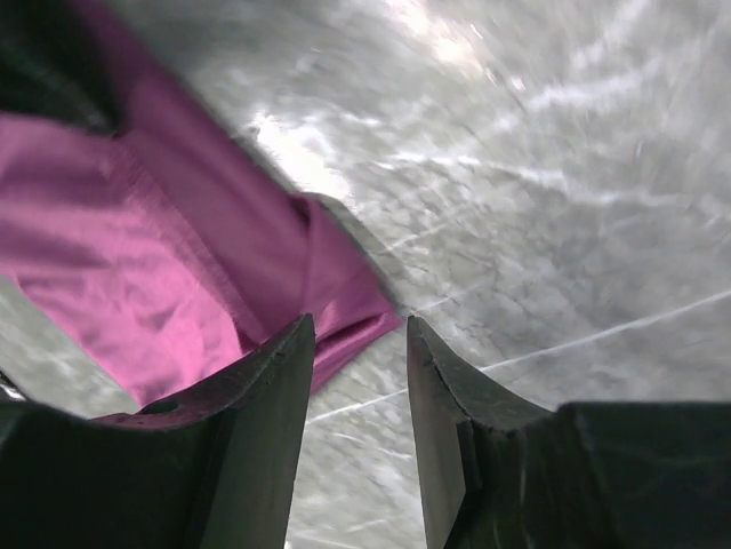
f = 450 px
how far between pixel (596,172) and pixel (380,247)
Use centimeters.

About 10.1 cm.

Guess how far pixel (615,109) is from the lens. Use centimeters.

About 18.0 cm.

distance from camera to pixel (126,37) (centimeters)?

About 22.4 cm.

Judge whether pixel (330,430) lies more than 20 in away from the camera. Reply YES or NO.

NO.

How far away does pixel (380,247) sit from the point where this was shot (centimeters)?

About 22.2 cm.

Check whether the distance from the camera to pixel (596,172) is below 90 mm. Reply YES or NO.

NO.

